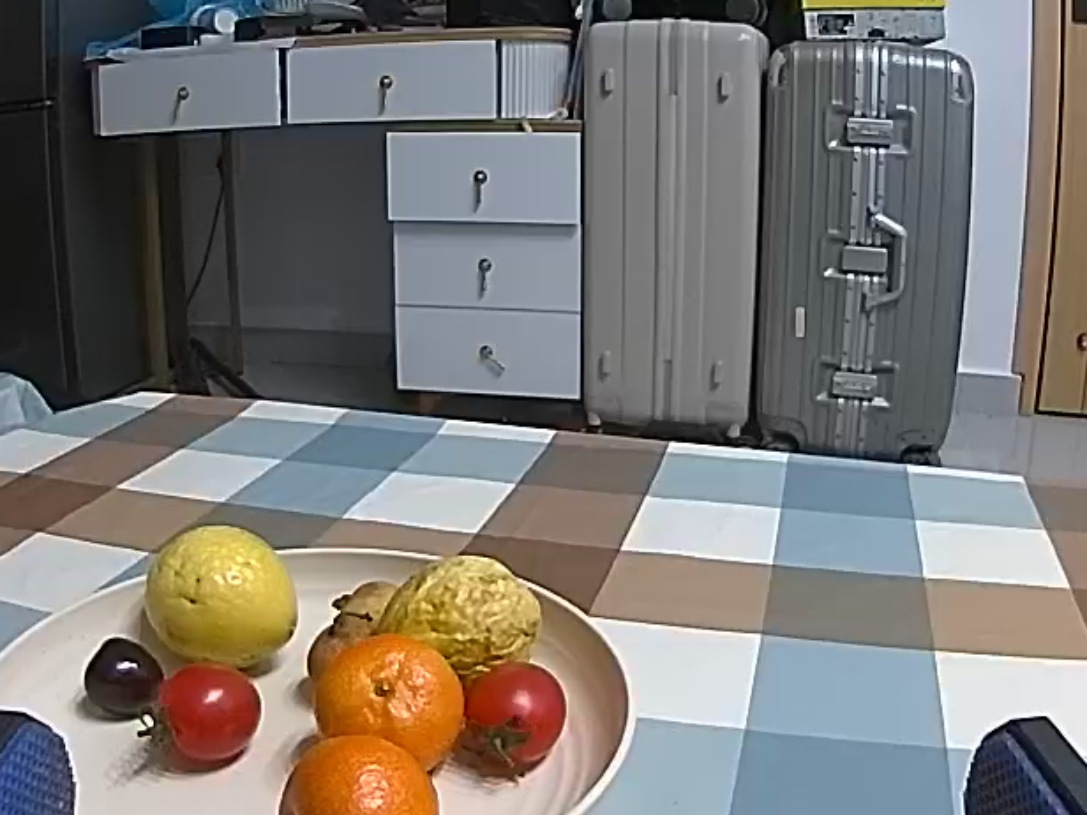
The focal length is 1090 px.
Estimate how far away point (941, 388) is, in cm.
181.2
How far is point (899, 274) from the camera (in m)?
1.737
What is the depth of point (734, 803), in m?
0.296
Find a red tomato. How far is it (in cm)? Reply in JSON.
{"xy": [514, 701], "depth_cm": 30.3}
